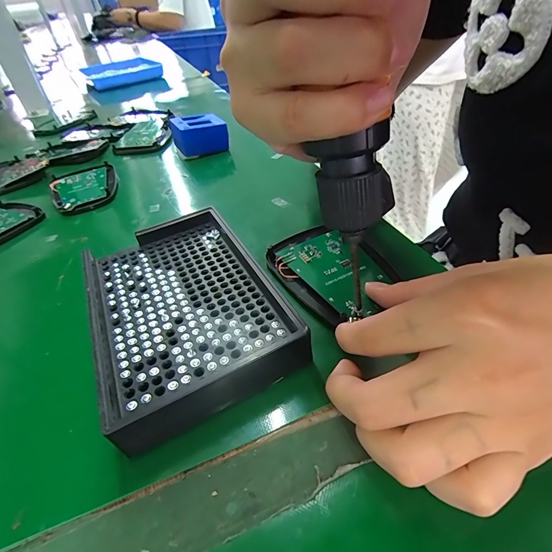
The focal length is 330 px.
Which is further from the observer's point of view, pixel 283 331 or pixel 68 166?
pixel 68 166

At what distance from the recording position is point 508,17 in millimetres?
165

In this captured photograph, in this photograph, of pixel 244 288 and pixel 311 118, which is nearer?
pixel 311 118

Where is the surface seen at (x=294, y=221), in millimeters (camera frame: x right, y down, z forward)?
(15, -43, 263)

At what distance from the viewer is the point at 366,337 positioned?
0.435ft

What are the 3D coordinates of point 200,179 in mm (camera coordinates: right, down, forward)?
(-76, -97, 341)

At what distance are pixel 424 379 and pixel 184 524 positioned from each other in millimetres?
99

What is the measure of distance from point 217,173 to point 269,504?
302 millimetres

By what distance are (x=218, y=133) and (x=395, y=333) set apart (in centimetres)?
32.4

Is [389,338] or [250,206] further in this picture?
[250,206]

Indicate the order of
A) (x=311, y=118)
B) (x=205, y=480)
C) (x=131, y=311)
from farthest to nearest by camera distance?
(x=131, y=311)
(x=205, y=480)
(x=311, y=118)

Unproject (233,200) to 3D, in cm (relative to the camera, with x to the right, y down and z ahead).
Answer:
(-3.8, -6.8, 30.0)

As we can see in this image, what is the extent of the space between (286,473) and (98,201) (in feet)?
0.964

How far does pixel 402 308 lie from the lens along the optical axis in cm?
12.6

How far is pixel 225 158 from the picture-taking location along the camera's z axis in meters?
0.376

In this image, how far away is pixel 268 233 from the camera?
0.836ft

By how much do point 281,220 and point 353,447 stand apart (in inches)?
7.02

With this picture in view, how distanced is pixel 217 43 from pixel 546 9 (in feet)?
5.716

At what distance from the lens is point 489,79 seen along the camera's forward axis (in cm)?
17.9

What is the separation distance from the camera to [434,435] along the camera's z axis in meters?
0.104

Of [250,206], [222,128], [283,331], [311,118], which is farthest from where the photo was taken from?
[222,128]

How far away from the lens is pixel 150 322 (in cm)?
17.8

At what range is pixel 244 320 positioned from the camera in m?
0.171
